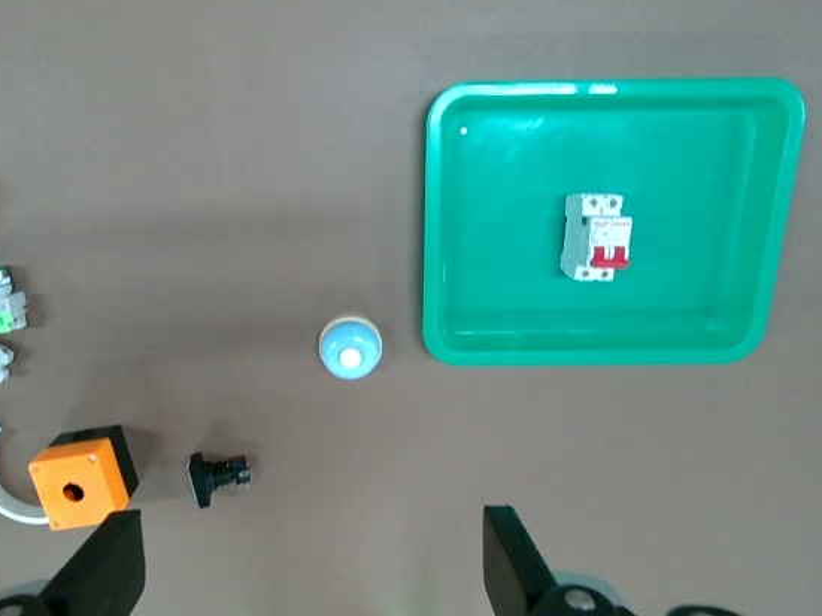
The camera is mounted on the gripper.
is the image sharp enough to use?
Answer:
Yes, reasonably sharp and evenly lit
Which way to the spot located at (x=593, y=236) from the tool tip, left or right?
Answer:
Right
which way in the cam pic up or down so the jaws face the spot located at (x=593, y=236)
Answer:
Up
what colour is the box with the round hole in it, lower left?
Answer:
Orange with a black base
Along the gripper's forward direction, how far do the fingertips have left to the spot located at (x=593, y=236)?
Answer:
34.4 centimetres
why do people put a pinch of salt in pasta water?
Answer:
It seasons the pasta as it cooks.
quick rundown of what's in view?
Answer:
A shallow green tray sits on a plain grey-brown surface with a white switch-like electrical part in it. Left of the tray are a round blue and white object, a small black part and an orange box with a hole, plus some pale parts cut off at the left edge. Dark gripper parts show along the bottom.
